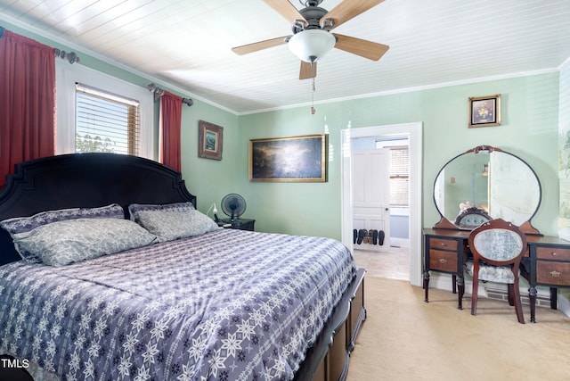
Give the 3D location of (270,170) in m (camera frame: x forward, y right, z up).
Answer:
(4.36, -0.24, 0.32)

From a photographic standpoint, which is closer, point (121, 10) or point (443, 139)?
point (121, 10)

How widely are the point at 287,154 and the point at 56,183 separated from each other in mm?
2853

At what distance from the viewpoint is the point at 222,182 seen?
4.27 m

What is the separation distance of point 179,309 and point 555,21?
323 cm

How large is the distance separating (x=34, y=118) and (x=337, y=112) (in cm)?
336

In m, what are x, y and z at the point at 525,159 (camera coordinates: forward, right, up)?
(3.02, 2.73, 0.35)

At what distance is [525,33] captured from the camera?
7.26 feet

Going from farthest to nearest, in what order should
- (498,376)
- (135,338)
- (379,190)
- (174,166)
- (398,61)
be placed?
(379,190) → (174,166) → (398,61) → (498,376) → (135,338)

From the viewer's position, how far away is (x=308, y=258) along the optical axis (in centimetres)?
183

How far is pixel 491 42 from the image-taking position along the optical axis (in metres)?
2.35

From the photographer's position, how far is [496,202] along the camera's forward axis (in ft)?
10.3

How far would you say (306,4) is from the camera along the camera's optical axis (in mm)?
1625

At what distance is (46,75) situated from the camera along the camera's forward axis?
2191mm

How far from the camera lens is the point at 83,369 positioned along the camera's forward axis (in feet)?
3.78

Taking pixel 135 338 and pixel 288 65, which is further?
pixel 288 65

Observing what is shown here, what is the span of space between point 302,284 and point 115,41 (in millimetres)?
2588

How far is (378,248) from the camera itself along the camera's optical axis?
207 inches

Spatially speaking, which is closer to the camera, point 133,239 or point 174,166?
point 133,239

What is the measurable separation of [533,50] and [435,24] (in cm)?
123

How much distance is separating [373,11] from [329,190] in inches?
95.6

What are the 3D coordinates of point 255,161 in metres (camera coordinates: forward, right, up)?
(4.47, -0.50, 0.48)

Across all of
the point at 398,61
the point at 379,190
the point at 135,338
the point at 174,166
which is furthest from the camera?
the point at 379,190
